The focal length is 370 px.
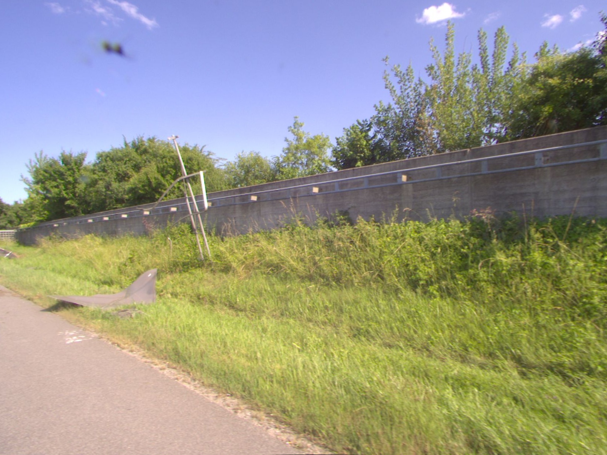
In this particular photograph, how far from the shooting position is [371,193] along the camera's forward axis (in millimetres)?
8436

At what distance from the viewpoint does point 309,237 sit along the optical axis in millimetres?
8458

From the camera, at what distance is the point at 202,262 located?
35.3ft

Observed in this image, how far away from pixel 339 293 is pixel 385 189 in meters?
2.64

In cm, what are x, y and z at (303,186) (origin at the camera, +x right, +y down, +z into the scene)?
(2, -100, 947)

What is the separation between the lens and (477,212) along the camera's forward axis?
6.26 m

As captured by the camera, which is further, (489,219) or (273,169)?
(273,169)

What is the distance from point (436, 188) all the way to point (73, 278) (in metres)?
12.3

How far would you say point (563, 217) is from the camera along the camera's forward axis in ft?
19.1

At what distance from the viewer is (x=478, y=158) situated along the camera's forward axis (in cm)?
677

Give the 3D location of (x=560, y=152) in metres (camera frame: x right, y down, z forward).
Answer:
(4.15, -1.15, 5.90)

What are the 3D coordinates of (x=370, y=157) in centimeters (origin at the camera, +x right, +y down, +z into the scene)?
(183, -184, 1022)

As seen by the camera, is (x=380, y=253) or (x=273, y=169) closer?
(x=380, y=253)

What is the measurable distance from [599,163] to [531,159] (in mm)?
934

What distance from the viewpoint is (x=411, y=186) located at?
7.74 metres

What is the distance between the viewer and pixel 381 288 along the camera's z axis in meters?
6.47

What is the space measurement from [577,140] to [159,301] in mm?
9085

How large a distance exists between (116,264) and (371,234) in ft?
34.5

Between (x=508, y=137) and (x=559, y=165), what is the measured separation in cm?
164

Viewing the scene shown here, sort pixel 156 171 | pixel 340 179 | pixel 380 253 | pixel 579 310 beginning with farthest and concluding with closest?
pixel 156 171 → pixel 340 179 → pixel 380 253 → pixel 579 310

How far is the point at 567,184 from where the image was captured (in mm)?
5825

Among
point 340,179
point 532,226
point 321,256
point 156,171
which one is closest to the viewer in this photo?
point 532,226

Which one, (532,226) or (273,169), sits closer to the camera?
(532,226)
